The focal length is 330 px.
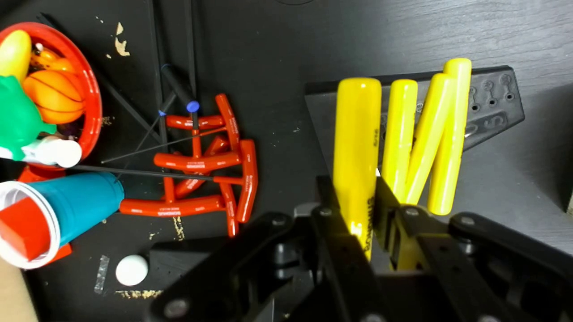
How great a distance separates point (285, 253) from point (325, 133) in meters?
0.22

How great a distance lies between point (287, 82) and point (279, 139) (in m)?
0.07

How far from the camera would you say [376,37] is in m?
0.34

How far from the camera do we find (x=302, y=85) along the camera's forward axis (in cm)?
36.6

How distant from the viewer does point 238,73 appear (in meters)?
0.38

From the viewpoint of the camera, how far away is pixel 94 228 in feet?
1.58

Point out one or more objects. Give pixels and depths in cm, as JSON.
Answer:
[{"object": "black stand", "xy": [490, 118], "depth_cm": 30.9}]

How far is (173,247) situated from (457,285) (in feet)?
1.36

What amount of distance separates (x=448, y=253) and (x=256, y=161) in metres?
0.32

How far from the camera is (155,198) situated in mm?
444

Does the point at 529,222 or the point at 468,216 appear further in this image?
the point at 529,222

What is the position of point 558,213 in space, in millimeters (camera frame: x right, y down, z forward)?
(272, 53, 333)

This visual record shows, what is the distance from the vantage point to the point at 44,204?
1.101 ft

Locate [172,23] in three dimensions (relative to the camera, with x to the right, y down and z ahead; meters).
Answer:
(-0.137, -0.162, 0.386)

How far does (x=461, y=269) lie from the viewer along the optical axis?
89 mm

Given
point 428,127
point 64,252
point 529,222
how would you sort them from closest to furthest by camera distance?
point 428,127, point 529,222, point 64,252

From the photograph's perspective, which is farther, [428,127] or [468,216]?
[428,127]

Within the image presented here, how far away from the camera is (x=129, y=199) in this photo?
40.8cm
